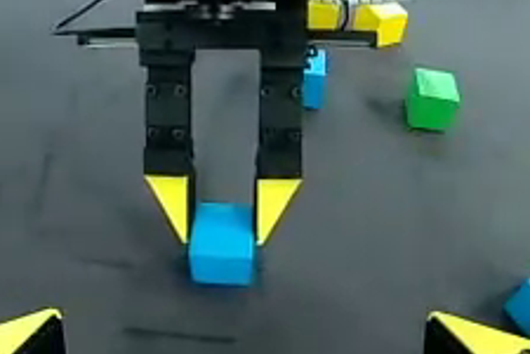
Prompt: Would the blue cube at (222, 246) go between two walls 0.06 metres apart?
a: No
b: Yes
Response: b

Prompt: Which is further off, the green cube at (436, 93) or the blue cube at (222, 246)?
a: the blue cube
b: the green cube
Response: b

